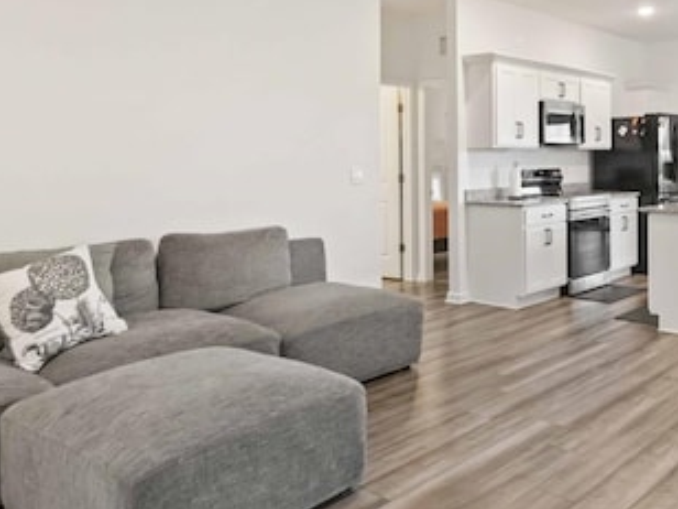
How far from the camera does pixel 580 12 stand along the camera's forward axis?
6.60 meters

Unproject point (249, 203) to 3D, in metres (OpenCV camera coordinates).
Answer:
(-0.56, -0.35, 4.76)

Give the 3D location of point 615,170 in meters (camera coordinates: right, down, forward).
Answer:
(3.13, -0.94, 7.34)

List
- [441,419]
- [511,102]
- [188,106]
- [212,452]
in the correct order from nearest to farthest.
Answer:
[212,452] → [441,419] → [188,106] → [511,102]

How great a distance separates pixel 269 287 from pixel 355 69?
1846mm

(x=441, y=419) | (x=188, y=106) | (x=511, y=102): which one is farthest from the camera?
(x=511, y=102)

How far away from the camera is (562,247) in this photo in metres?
6.13

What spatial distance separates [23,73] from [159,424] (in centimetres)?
228

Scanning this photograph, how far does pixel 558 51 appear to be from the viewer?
6980 mm

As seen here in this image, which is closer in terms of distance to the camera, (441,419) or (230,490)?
(230,490)

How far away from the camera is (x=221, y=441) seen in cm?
241

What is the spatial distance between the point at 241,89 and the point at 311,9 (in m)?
0.84

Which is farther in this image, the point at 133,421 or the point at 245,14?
the point at 245,14

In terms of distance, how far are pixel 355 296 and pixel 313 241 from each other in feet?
2.64

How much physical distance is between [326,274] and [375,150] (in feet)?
3.41

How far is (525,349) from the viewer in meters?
4.58

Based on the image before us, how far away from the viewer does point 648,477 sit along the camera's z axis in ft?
8.88

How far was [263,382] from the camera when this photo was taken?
273 cm

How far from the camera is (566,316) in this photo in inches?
215

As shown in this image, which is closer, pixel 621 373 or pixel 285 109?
pixel 621 373

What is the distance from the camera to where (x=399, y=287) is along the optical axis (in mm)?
7141

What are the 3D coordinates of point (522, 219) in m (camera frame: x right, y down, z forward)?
(1.56, -0.30, 5.68)

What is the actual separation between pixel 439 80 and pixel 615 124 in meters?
2.20
